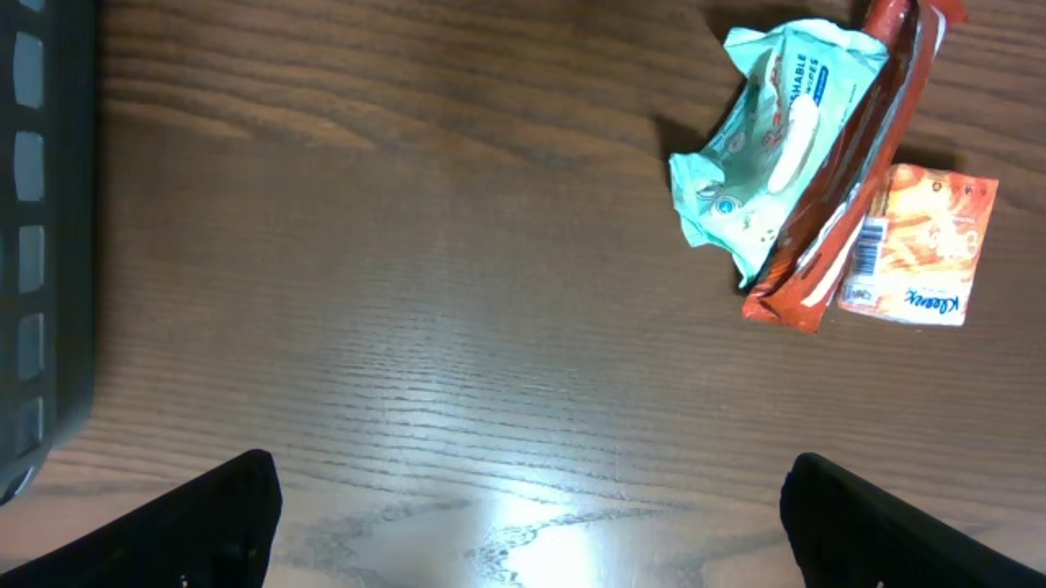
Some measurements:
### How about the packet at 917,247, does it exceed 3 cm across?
yes

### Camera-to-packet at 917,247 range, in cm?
25.1 cm

